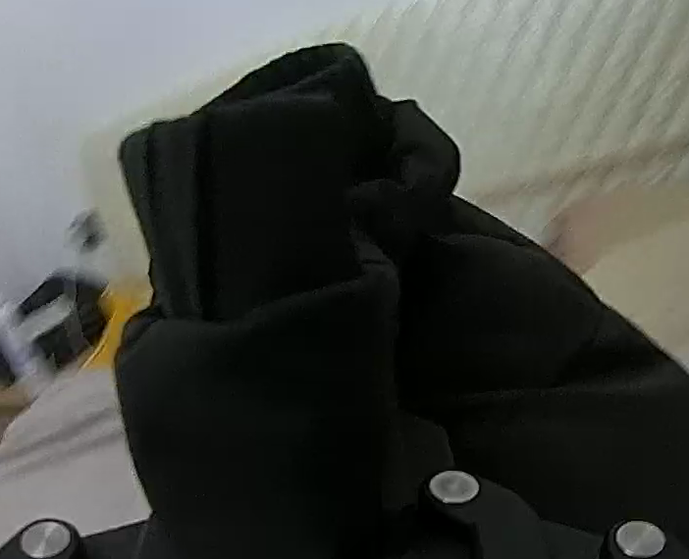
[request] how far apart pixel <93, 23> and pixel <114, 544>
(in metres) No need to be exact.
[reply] 1.47
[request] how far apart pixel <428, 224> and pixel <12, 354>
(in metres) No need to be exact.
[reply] 1.39
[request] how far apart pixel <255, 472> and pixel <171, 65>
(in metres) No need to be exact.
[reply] 1.31
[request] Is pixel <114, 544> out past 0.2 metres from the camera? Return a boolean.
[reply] false
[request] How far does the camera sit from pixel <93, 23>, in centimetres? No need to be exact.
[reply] 127
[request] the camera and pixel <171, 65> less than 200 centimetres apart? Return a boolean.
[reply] true
